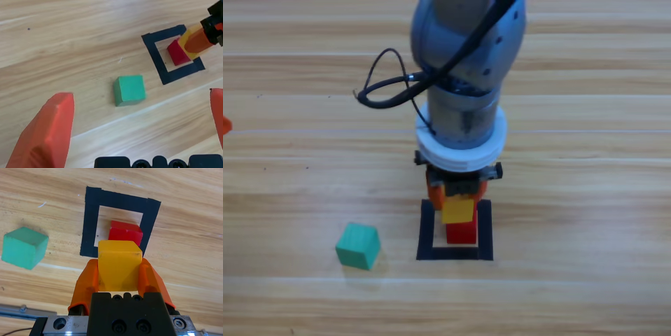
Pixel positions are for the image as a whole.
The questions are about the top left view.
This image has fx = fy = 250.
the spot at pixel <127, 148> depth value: 396 mm
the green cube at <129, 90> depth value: 382 mm
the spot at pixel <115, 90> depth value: 408 mm
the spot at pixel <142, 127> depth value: 412 mm
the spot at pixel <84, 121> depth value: 394 mm
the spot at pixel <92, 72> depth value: 422 mm
